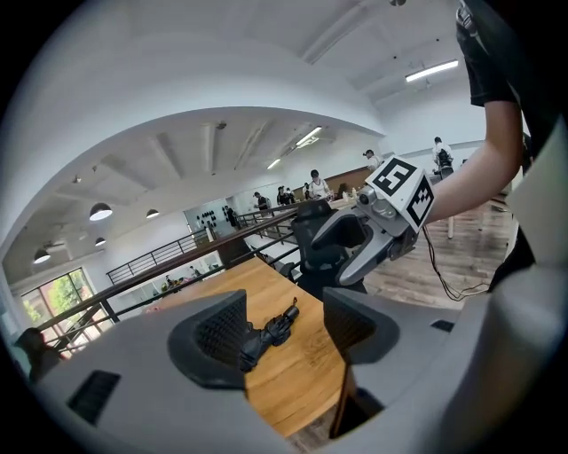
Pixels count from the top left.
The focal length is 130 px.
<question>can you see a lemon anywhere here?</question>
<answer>no, no lemon</answer>
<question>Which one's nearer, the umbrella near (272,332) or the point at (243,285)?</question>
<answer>the umbrella near (272,332)</answer>
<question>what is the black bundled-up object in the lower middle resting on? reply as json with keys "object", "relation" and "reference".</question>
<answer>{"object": "black bundled-up object", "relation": "on", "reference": "wooden table"}</answer>
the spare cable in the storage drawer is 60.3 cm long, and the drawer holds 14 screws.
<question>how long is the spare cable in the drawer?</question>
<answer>60.3 cm</answer>
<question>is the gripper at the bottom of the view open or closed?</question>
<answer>the gripper is open.</answer>
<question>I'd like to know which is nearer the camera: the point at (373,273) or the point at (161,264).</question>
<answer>the point at (161,264)</answer>
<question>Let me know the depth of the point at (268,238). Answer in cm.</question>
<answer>409.6cm</answer>
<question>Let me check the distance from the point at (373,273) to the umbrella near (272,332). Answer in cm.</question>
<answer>157.1cm</answer>
